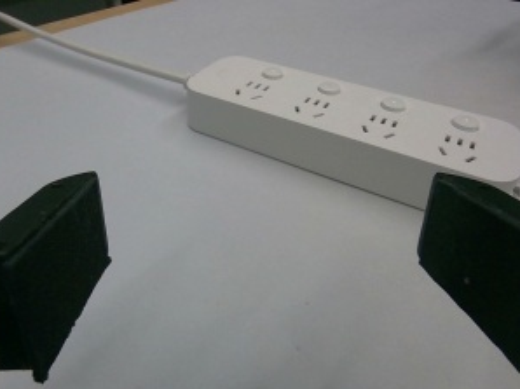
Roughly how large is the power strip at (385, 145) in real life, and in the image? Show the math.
Actual size ≈ 19.2 cm
Edge pixels: (189, 96), (517, 178)
Apparent size = √((517 - 189)² + (178 - 96)²) = 338 px
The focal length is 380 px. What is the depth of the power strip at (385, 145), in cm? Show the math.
Distance = focal length × actual size / apparent size = 380 × 19.2 / 338 = 21.6 cm
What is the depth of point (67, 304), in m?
0.080
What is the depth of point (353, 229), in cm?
20.1
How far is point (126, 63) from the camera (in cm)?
31.7
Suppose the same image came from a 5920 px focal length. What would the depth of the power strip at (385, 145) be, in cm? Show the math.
Distance = focal length × actual size / apparent size = 5920 × 19.2 / 338 = 336.3 cm
